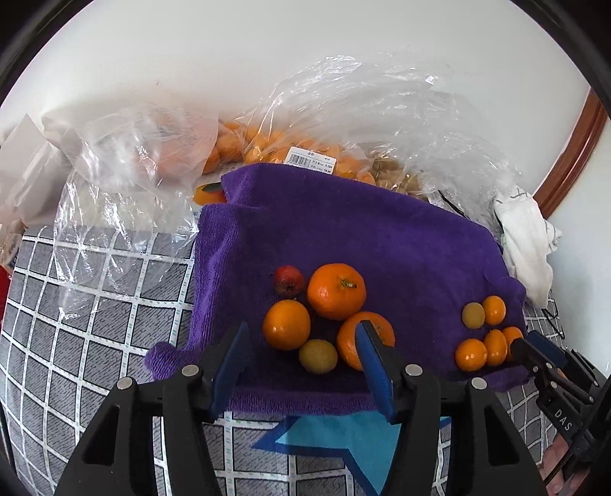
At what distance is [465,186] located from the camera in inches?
12.12

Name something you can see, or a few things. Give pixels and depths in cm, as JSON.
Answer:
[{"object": "purple towel", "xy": [382, 237], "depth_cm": 24.3}, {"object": "small red fruit", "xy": [289, 281], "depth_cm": 17.0}, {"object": "yellowish fruit", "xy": [318, 356], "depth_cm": 14.1}]

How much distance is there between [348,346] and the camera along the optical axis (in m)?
0.143

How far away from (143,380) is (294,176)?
22.1 cm

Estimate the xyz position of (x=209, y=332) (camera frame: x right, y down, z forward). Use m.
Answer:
(-0.052, 0.038, 0.122)

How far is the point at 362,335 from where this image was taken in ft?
0.335

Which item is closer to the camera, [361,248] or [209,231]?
[209,231]

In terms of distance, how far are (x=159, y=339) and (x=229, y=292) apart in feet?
0.222

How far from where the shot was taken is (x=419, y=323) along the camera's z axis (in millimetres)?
191

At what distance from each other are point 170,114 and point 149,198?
11.8 centimetres

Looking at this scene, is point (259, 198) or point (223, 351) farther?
point (259, 198)

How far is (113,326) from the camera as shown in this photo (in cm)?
13.7

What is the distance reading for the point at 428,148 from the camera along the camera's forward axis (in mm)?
276

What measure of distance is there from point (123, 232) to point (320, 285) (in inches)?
7.15

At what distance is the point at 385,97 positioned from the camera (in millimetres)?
239

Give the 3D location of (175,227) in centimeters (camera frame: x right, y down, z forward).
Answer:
(-9.9, -2.9, 16.3)

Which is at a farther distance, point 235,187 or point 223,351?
point 235,187

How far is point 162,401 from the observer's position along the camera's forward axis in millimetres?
60
